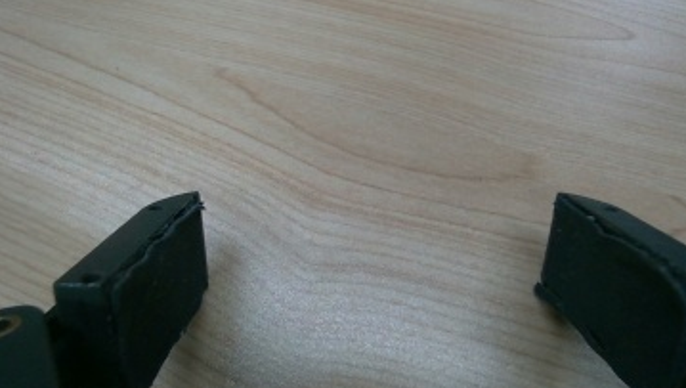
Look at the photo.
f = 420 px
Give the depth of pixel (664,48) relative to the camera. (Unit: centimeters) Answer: Its depth is about 13.7 centimeters.
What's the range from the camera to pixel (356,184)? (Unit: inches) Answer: Maybe 4.5 inches.
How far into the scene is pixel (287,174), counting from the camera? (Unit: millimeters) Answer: That's 115 millimeters.
